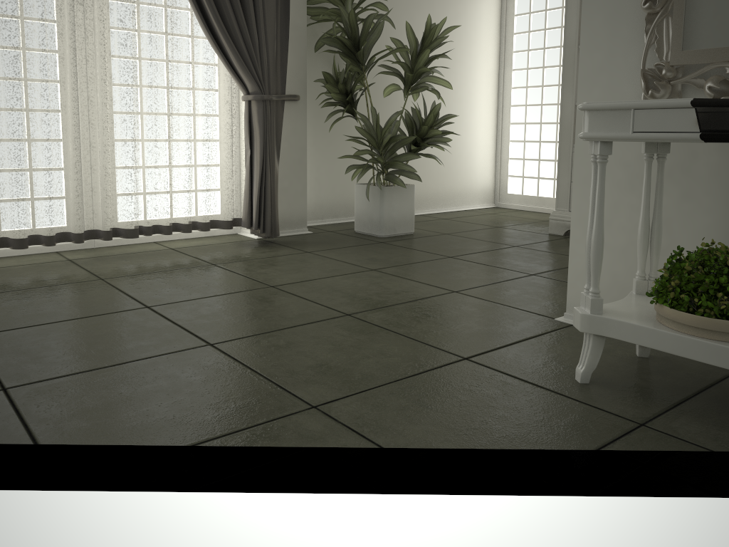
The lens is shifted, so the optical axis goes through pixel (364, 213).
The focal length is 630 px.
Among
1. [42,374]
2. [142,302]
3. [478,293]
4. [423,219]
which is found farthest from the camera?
[423,219]

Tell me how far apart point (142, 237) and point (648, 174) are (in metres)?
3.12

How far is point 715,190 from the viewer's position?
78.1 inches

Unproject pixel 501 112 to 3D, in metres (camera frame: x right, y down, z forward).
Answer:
(1.34, -0.99, 6.15)

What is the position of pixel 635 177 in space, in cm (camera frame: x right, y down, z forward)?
(94, -13, 219)

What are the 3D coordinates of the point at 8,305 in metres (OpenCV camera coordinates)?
(-1.46, 0.37, 2.58)

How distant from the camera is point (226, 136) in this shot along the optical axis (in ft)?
13.0

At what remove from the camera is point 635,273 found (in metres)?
2.21

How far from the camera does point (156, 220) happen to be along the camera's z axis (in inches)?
150

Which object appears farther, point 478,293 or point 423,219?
point 423,219

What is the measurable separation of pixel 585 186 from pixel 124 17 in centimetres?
266

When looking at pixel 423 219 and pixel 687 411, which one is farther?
pixel 423 219

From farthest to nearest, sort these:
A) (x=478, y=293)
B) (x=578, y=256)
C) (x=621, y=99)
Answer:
(x=478, y=293), (x=578, y=256), (x=621, y=99)

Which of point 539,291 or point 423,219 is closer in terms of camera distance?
point 539,291

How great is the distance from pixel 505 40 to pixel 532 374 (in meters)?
4.78

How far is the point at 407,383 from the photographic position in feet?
5.93

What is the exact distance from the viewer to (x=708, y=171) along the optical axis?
78.6 inches

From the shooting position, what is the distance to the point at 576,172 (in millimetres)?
2362

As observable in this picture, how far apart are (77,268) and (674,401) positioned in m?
2.82

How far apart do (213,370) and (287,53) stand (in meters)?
2.64

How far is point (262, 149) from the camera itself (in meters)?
3.86

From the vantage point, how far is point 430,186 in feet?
18.7

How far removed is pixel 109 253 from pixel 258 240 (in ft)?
3.09
